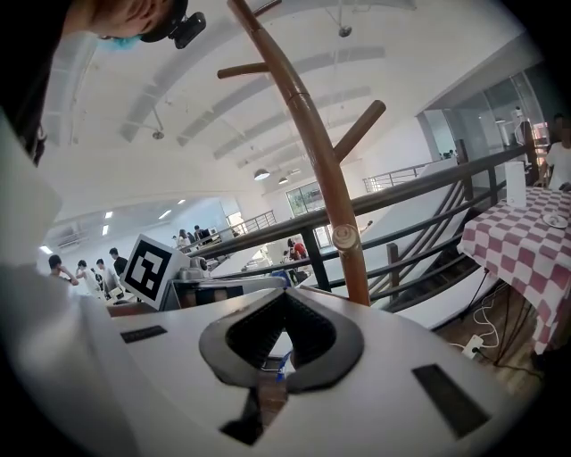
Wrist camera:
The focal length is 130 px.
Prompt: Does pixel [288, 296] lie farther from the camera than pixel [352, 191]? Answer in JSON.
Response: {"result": false}

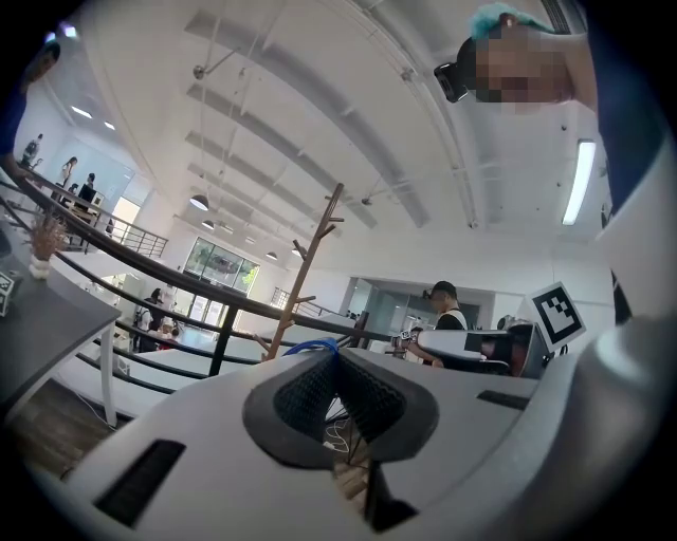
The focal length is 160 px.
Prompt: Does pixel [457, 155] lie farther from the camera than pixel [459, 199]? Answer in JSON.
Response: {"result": false}

